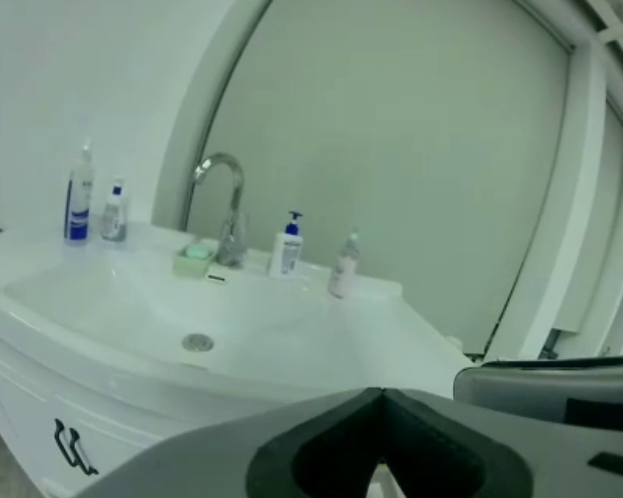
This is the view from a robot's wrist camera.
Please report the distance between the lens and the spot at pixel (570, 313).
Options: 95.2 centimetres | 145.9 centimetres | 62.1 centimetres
95.2 centimetres
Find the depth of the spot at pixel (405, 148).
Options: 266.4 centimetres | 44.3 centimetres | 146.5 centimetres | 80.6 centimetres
80.6 centimetres
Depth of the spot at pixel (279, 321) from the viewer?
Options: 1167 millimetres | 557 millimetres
557 millimetres
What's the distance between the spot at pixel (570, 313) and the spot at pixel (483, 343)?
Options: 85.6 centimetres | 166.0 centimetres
85.6 centimetres
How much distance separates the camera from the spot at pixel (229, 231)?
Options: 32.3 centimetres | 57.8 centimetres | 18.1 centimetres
57.8 centimetres
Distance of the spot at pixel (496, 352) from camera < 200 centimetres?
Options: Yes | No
Yes
